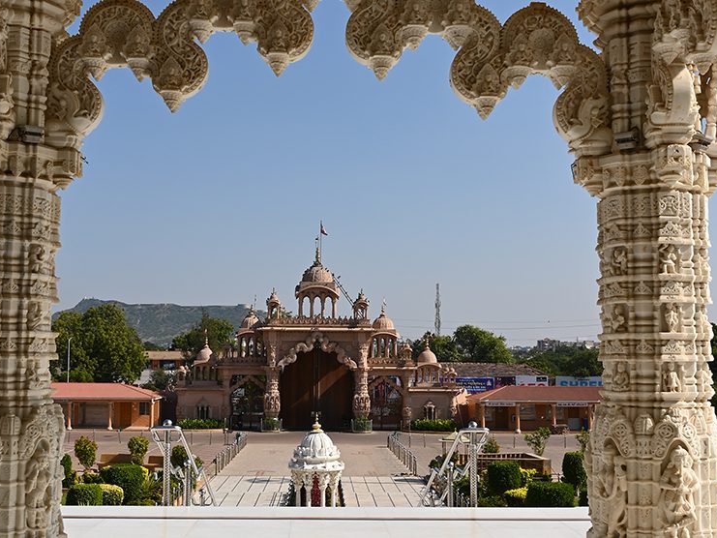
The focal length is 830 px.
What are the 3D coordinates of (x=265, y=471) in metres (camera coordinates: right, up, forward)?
(-3.27, -7.14, 29.26)

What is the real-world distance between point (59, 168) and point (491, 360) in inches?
2996

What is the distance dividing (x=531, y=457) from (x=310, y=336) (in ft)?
67.3

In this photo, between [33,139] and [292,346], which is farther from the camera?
[292,346]

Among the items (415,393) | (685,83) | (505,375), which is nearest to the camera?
(685,83)

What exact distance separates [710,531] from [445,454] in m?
23.6

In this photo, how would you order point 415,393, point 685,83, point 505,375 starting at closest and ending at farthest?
point 685,83 < point 415,393 < point 505,375

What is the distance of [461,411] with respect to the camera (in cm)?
4595

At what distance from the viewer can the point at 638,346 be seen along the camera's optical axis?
5576 millimetres

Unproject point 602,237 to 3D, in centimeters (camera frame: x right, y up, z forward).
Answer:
(168, 22, 581)

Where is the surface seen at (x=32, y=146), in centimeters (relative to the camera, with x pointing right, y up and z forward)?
(-217, 82, 550)

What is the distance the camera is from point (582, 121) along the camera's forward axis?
5747 mm

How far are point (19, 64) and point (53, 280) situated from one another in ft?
4.84

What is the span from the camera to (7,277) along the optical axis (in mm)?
5411

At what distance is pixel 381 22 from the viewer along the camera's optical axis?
5800mm

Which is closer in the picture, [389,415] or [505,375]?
[389,415]

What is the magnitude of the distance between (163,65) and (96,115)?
0.58 metres

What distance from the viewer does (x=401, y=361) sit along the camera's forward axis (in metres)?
46.1

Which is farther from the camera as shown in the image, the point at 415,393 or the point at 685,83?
the point at 415,393

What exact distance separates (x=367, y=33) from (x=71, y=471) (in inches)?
747

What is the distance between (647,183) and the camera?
18.4 ft

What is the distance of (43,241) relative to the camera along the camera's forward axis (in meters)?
5.58

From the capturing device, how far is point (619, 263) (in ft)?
18.5
